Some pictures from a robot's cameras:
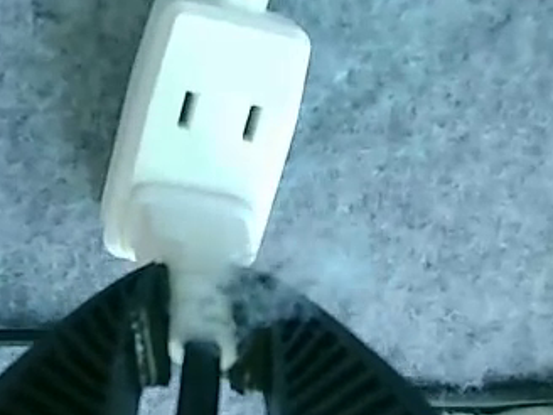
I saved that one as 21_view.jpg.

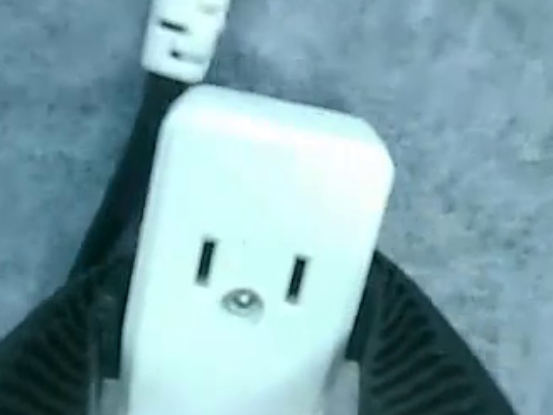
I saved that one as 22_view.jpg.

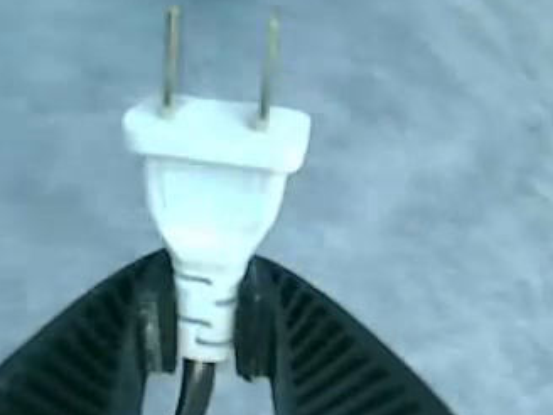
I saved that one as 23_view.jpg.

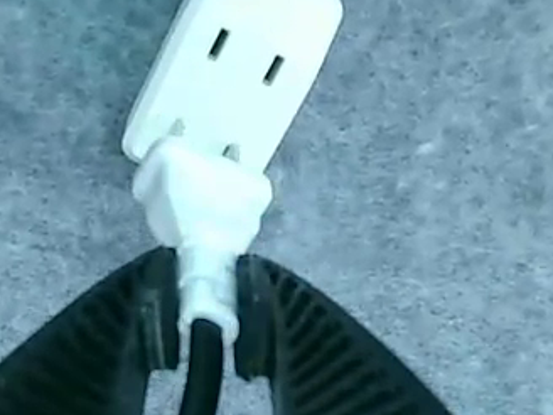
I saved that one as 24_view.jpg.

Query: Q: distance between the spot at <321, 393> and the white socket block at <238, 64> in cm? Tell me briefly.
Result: It's about 7.0 centimetres.
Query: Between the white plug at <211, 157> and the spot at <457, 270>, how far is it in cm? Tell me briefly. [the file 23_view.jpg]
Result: Roughly 8.6 centimetres in a straight line.
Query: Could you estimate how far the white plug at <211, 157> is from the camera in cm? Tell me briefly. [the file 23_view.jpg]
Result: It's 11.3 centimetres away.
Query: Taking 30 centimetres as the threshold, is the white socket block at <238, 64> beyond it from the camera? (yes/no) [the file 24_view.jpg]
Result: no
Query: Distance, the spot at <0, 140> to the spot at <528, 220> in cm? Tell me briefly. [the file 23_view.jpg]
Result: They're about 11.7 centimetres apart.
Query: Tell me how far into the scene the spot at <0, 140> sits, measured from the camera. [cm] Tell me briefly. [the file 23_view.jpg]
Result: About 15.7 centimetres.
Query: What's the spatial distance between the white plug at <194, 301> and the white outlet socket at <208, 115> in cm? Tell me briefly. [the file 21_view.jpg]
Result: It's about 3.0 centimetres.
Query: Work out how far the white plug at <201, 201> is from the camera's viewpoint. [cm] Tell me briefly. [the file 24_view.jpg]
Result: It's roughly 13.5 centimetres from the lens.
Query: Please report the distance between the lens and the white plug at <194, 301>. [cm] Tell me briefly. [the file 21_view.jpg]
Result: Roughly 11.6 centimetres.
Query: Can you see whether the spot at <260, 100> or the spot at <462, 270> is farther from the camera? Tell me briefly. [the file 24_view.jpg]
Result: That would be the spot at <462, 270>.
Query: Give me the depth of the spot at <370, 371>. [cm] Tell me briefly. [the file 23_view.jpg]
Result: Somewhere near 10.2 centimetres.
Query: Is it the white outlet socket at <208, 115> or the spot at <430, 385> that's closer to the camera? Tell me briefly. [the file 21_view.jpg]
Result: Going with the white outlet socket at <208, 115>.
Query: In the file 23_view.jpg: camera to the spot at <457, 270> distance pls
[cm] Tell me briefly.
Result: Somewhere near 17.8 centimetres.
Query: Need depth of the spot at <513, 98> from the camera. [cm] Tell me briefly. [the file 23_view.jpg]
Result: I'd say 16.5 centimetres.
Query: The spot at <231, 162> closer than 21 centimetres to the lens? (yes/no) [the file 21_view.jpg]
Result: yes
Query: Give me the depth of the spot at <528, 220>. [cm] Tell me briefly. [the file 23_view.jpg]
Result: It's 17.6 centimetres away.
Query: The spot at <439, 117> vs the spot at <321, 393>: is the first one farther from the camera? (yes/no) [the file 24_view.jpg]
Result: yes
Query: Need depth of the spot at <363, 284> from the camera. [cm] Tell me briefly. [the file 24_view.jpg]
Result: Estimated at 19.9 centimetres.
